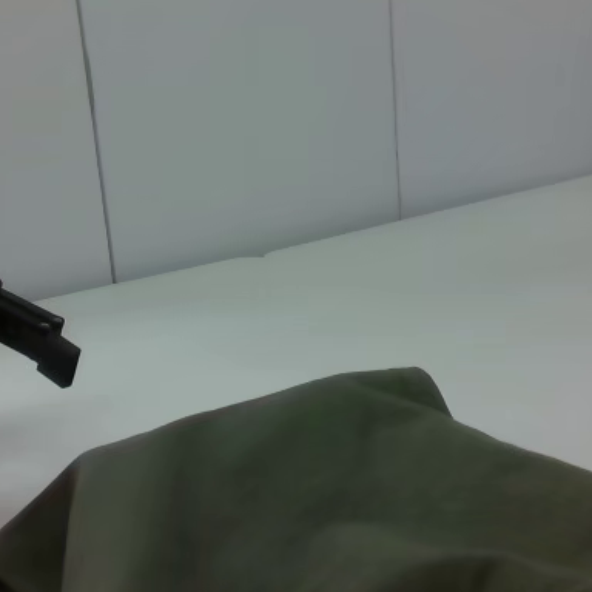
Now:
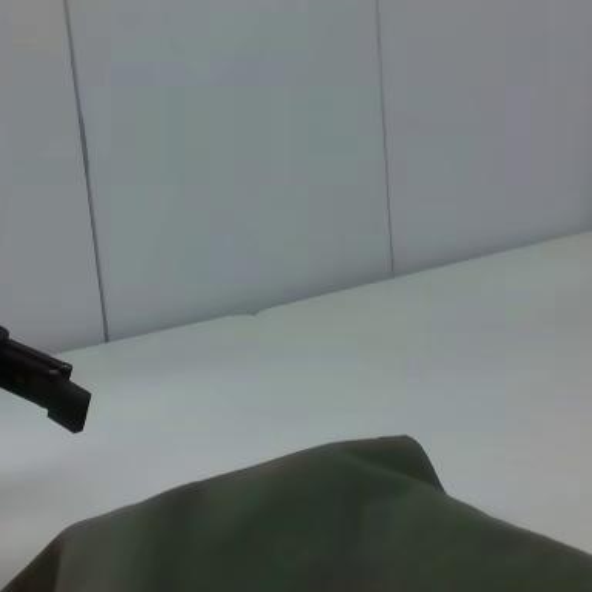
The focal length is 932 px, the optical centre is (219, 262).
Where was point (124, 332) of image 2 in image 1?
[131, 273]
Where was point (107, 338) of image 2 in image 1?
[114, 279]
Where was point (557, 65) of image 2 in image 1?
[567, 5]
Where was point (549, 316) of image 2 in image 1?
[556, 257]
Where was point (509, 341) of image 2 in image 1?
[516, 281]
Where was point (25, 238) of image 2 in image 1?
[30, 179]
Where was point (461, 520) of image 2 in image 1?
[471, 445]
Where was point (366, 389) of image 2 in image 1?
[373, 327]
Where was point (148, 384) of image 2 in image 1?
[156, 324]
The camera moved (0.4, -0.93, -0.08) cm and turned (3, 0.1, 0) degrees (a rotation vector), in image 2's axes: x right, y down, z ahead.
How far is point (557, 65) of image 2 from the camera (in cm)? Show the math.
Match in image 1: (567, 5)
Lens distortion: small
Corrected for the turn = (567, 5) rotated by (-3, -0.1, 0) degrees = (561, 57)
Parallax in y = 57 − 65 = -8 px, too small to triangulate
Estimated depth ≈ 124.5 cm
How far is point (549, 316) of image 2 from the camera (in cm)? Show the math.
Match in image 1: (556, 257)
Lens distortion: small
Corrected for the turn = (556, 257) rotated by (-3, -0.1, 0) degrees = (555, 306)
Parallax in y = 306 − 316 = -10 px
Pixels from centre = 306 − 262 = 44 px
Depth = (focal length × move down − pixels from centre × move ahead) / parallax = (932 × (-0.93) − 44 × (-0.08)) / (-10) = (-866.76 − (-3.52)) / (-10) = -863.24 / (-10) = 86.3 cm
